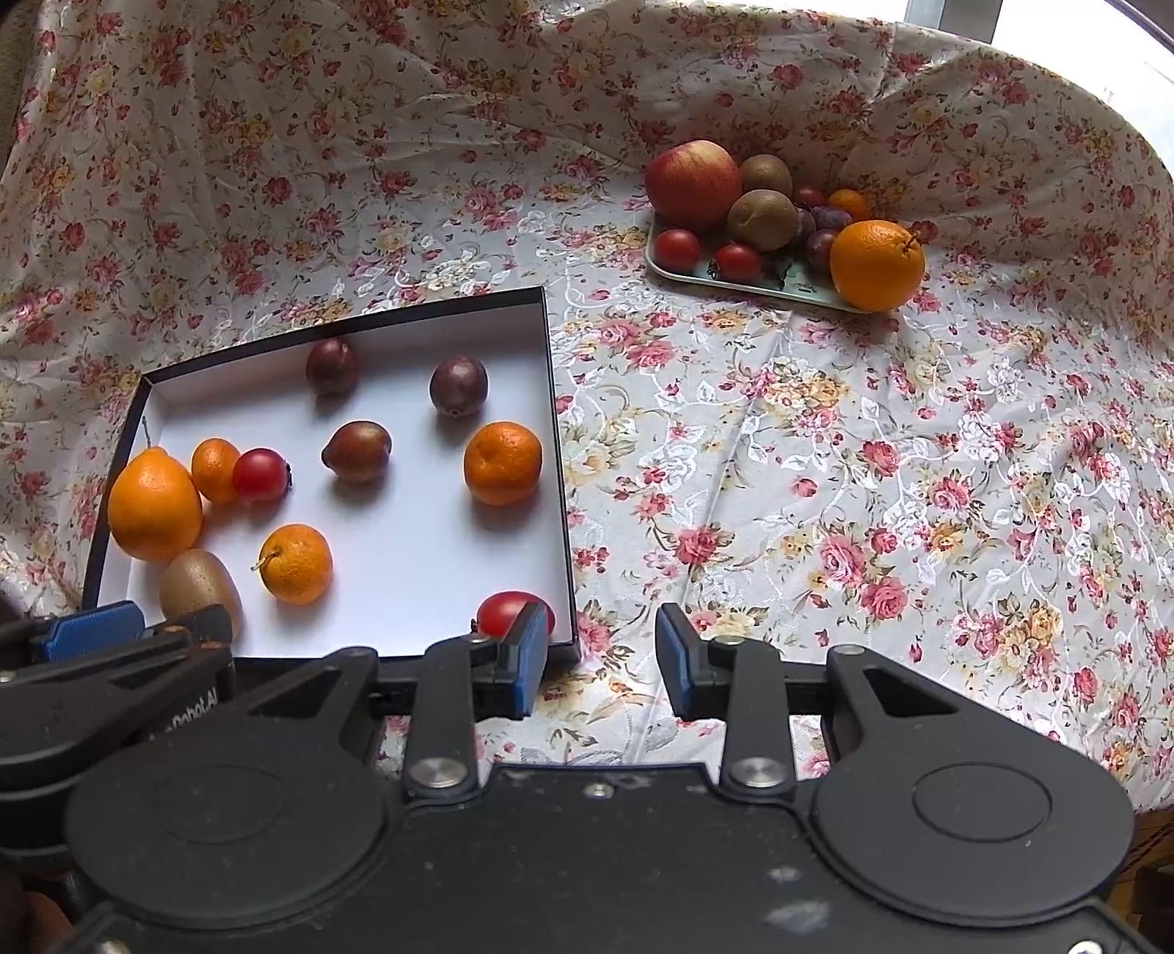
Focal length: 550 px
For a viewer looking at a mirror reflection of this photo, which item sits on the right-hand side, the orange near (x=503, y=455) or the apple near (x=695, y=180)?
The orange

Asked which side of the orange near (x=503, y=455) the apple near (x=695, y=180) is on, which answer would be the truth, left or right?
Right

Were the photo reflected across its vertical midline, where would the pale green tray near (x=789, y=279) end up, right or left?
Left

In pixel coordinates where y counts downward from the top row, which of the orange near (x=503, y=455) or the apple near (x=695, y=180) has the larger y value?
The orange

